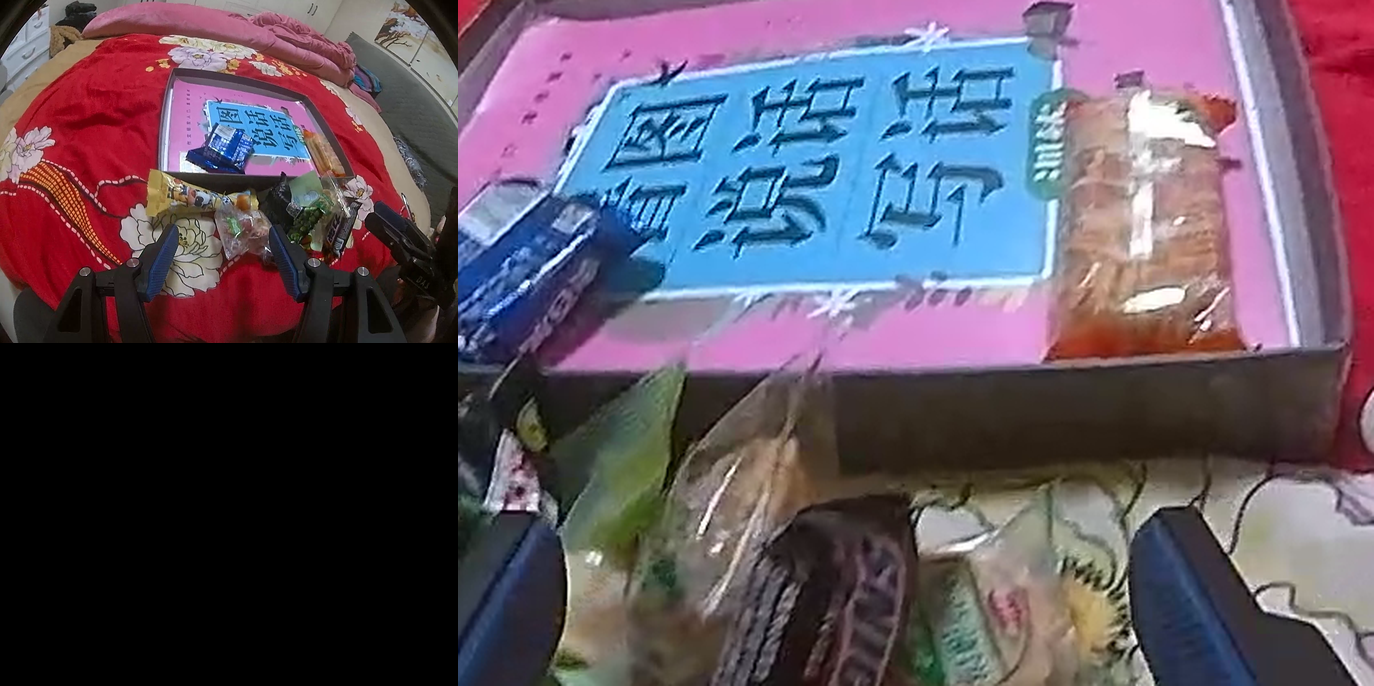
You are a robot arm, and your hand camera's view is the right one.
The real-world width of the orange snack bag seen at (1145, 221) is close to 1.5 inches.
Depth comparison of the orange snack bag seen at (1145, 221) and the blue packet seen at (509, 274): the farther is the blue packet.
